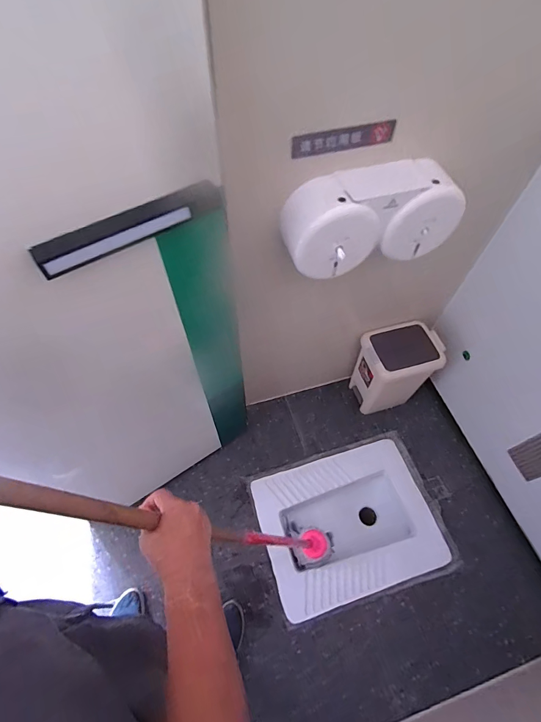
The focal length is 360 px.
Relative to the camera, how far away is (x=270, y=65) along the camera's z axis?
48.7cm

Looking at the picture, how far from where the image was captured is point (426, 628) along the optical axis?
1060mm

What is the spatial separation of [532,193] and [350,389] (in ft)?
2.768

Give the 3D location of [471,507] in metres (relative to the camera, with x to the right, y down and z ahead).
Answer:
(0.691, 0.504, 1.243)

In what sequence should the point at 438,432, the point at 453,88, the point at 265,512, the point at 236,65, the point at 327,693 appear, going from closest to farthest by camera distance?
1. the point at 236,65
2. the point at 453,88
3. the point at 327,693
4. the point at 265,512
5. the point at 438,432

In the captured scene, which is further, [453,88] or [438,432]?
[438,432]

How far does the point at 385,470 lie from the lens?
4.502 feet

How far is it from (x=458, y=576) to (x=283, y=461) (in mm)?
656

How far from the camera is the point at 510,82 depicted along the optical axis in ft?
1.899

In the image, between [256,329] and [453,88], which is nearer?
[453,88]

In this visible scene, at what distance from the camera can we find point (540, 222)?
107.0 cm

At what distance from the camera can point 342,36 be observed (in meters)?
0.482

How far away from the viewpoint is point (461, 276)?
42.53 inches

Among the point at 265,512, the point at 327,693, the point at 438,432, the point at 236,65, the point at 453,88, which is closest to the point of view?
the point at 236,65

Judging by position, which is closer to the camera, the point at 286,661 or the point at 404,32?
the point at 404,32

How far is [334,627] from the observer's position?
1.061m

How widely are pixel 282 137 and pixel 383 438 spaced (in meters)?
1.104

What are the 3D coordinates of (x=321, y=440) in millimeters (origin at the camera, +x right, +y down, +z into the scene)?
(194, 302, 1374)

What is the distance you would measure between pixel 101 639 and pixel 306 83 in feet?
2.587

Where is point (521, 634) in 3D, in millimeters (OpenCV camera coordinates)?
(735, 803, 1062)

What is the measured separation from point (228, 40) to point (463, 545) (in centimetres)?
143.0

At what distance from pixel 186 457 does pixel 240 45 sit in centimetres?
111.9

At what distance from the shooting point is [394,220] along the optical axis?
0.689m
